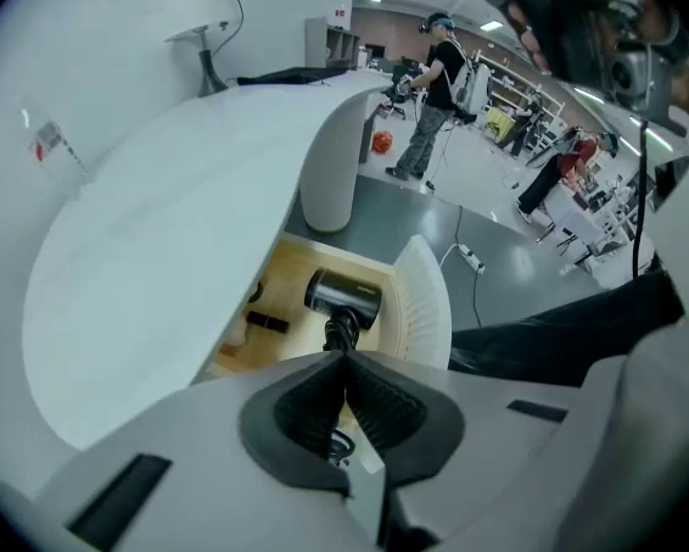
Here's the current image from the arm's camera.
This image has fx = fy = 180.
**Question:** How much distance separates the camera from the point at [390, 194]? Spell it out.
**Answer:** One hundred twenty-three centimetres

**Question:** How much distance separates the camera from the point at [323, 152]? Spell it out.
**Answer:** Sixty-three centimetres

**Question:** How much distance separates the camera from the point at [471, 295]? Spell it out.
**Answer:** Ninety-two centimetres

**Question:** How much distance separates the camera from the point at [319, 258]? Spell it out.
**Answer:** Thirty centimetres

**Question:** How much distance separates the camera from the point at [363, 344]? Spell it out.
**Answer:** Thirty-two centimetres

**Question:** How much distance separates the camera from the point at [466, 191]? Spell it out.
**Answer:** One hundred seventy-six centimetres

